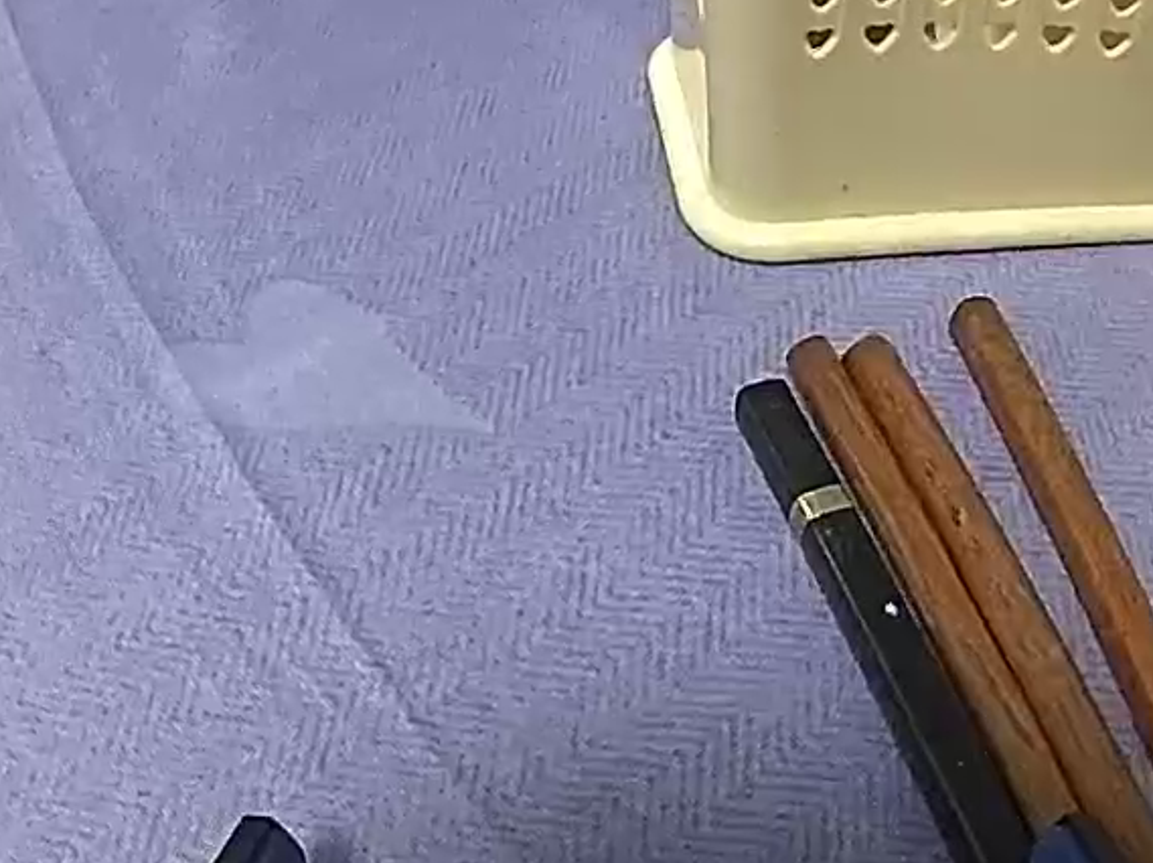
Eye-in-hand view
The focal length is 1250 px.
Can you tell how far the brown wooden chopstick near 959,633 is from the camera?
Approximately 14.1 centimeters.
